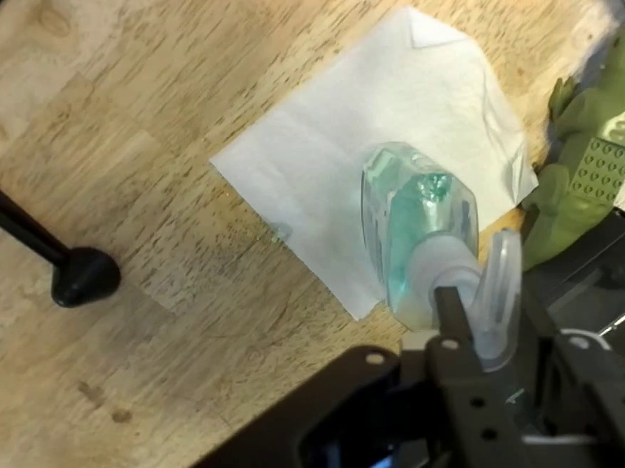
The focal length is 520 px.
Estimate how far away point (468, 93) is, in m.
0.318
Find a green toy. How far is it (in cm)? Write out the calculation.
Location: (594, 156)
Edge pixels: (562, 251), (620, 32)
Size in the image = sqrt((620 - 562)**2 + (251 - 32)**2) = 227 px
Physical size ~ 12.9 cm
Distance from the camera = focal length * physical size / size in the image = 520 * 12.9 / 227 = 29.6 cm
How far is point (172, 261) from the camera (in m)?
0.330
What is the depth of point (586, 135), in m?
0.296
